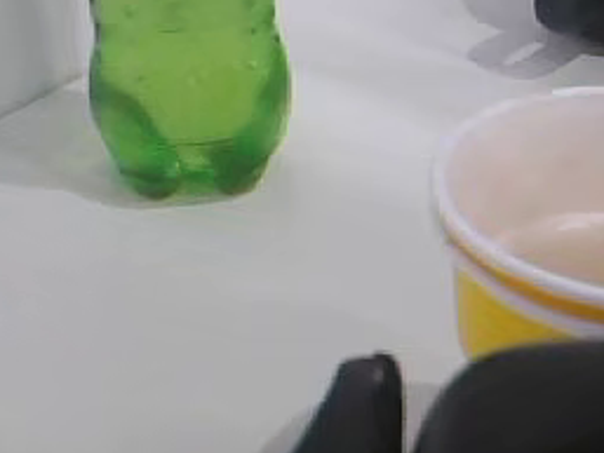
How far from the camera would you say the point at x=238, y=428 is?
0.267 meters

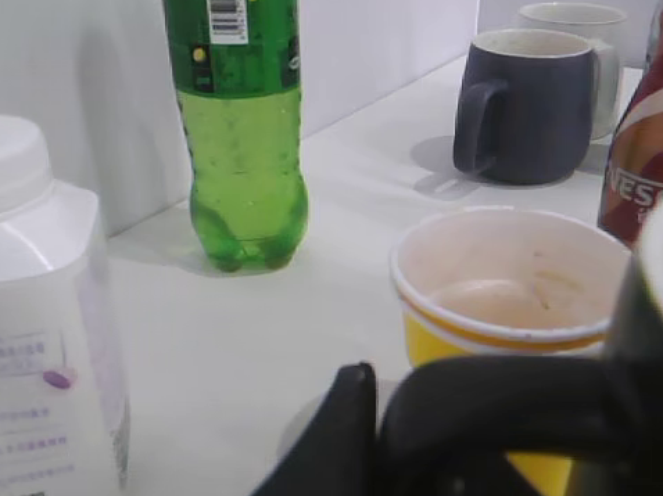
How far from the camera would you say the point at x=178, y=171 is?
0.422 meters

